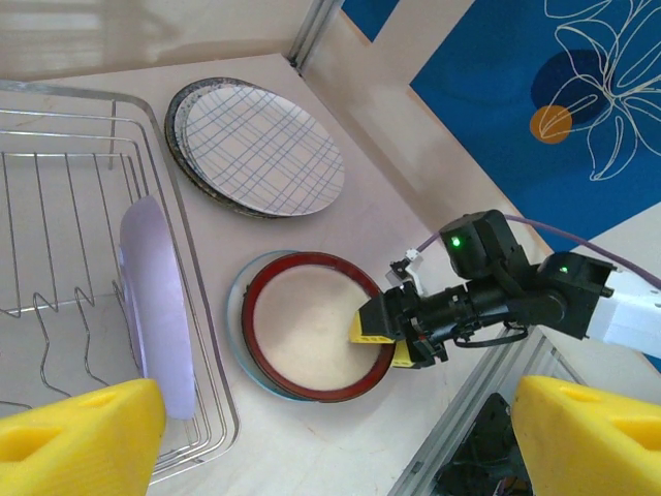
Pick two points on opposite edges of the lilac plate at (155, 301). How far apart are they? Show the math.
True span ≈ 17.4 cm
Edge pixels: (136, 202), (178, 419)
Span in the image = √((178 − 136)² + (419 − 202)²) = 221 px
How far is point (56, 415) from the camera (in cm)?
7.4
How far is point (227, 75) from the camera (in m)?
0.727
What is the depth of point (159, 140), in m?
0.498
